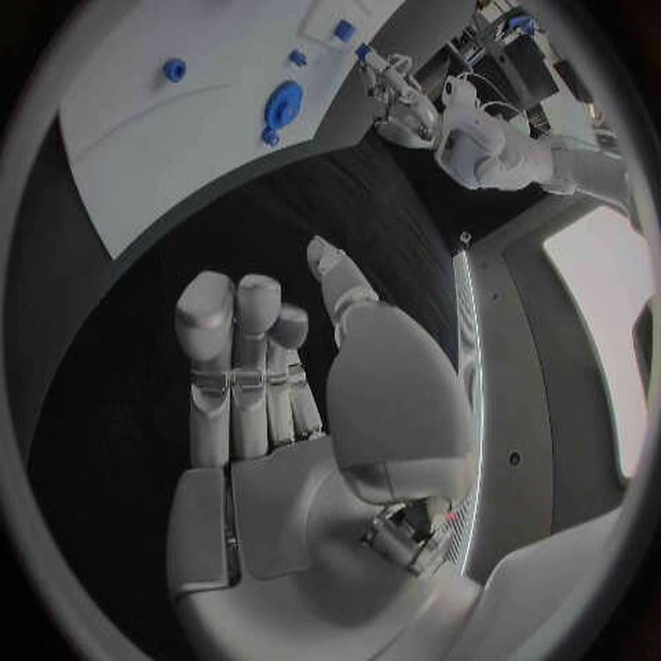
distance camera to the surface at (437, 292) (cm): 164.7
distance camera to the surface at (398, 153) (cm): 195.0
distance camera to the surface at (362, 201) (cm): 123.9
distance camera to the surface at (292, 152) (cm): 31.0
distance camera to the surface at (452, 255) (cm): 242.8
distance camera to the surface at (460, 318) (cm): 168.7
